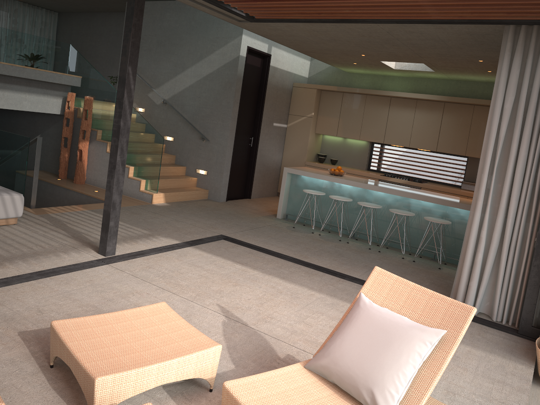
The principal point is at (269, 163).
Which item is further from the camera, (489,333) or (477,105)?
(477,105)

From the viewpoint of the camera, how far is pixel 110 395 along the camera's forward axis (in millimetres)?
2346

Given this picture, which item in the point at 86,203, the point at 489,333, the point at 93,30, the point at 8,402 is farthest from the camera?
the point at 93,30

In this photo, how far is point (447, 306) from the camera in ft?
8.56

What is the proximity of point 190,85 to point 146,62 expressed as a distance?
4.54 ft

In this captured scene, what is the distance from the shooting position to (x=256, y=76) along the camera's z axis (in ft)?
30.7

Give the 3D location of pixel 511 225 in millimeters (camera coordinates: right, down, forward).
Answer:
(2360, 607, 4558)

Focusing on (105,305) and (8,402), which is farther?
(105,305)

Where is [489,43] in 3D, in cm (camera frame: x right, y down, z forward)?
(265, -145, 563)

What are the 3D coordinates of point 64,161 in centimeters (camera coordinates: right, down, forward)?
(-390, -4, 882)

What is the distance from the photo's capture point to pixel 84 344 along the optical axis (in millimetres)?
2618

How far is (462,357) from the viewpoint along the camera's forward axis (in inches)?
148

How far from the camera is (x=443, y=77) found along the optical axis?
889 centimetres

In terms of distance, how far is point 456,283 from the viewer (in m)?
4.97

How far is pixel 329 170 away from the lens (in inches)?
310

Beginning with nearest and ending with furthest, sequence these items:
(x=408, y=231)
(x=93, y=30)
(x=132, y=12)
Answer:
(x=132, y=12), (x=408, y=231), (x=93, y=30)

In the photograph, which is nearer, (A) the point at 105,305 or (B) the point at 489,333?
(A) the point at 105,305

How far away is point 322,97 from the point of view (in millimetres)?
10178

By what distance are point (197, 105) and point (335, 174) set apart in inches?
123

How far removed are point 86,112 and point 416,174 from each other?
21.6 ft

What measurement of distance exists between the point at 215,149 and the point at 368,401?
686 cm

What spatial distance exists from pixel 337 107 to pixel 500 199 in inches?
218

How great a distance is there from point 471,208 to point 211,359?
10.9 feet
